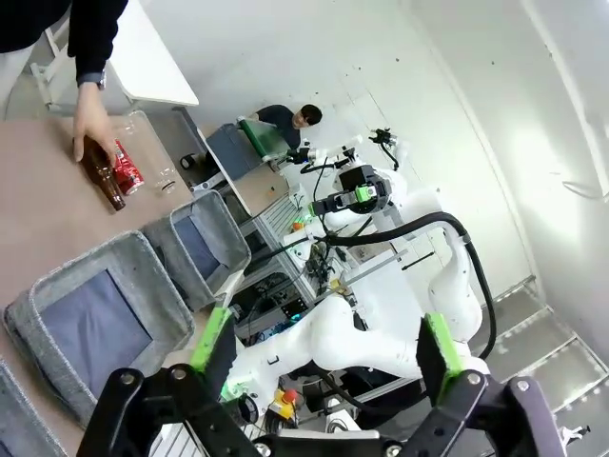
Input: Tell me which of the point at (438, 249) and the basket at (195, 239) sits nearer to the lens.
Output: The basket at (195, 239)
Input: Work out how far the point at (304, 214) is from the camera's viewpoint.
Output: About 2.65m
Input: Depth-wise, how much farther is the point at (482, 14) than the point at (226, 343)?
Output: About 1.96m
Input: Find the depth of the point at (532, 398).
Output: About 0.08m
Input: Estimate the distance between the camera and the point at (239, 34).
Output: About 2.81m
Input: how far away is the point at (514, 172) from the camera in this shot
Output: About 2.84m
